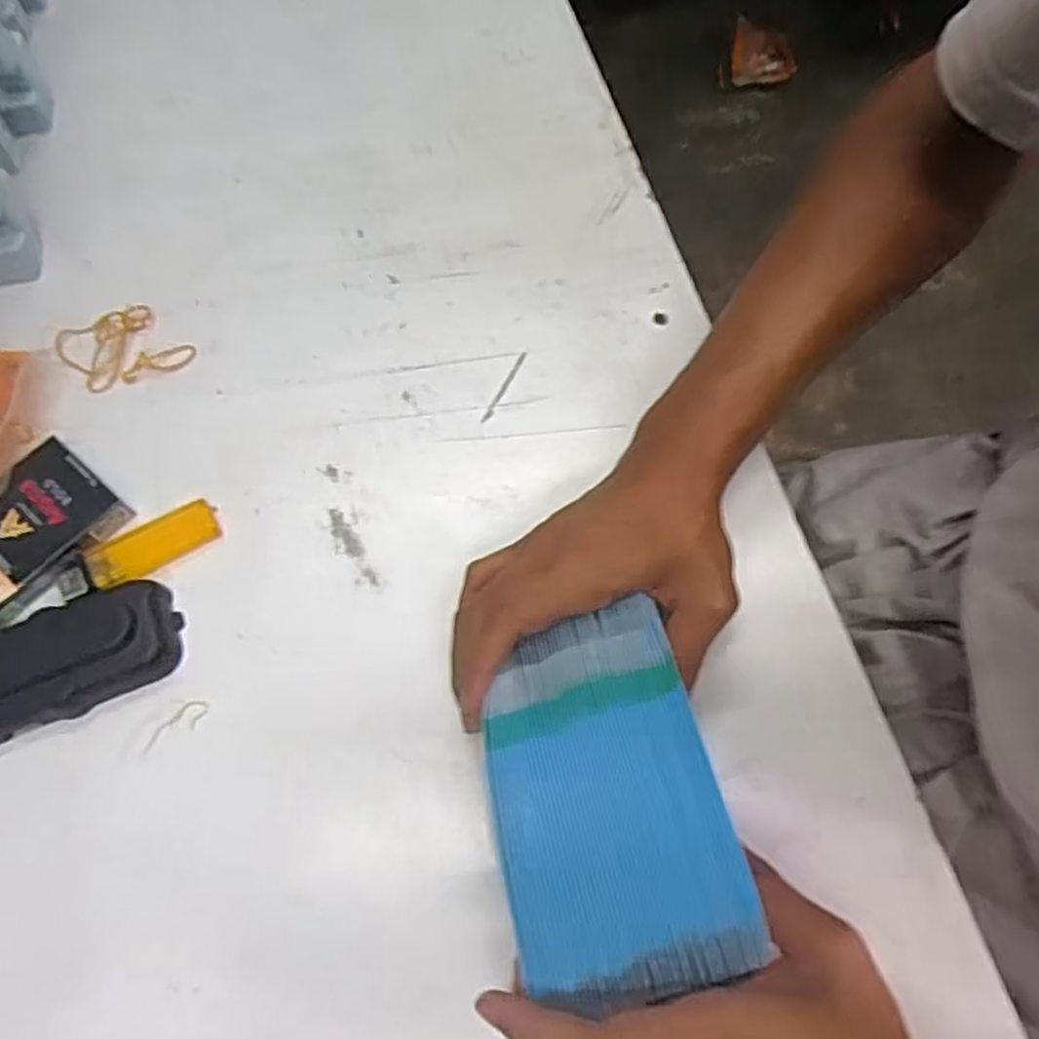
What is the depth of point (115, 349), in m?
0.454
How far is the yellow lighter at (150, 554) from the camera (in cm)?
40.1
